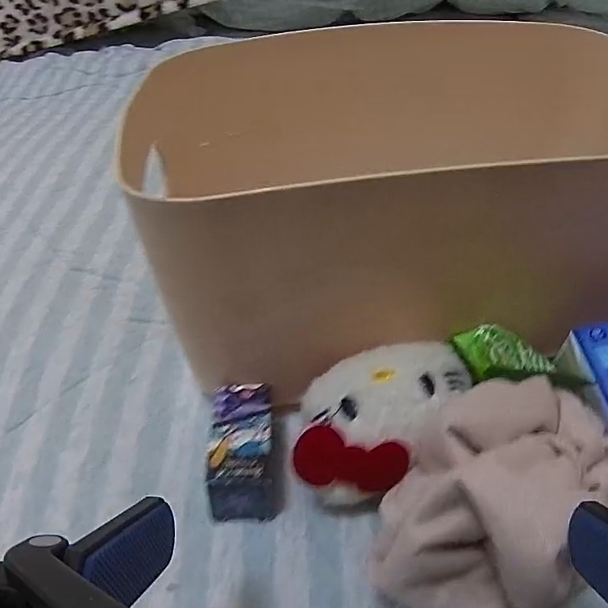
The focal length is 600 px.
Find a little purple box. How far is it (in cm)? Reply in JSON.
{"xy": [245, 451], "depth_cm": 21.8}
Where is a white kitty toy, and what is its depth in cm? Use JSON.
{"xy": [382, 411], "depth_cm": 21.0}
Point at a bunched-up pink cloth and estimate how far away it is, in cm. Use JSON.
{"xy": [495, 512], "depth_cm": 16.0}
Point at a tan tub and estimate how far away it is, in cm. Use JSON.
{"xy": [439, 238], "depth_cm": 20.4}
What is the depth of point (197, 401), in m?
0.264
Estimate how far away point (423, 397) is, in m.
0.214
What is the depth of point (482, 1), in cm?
67.9
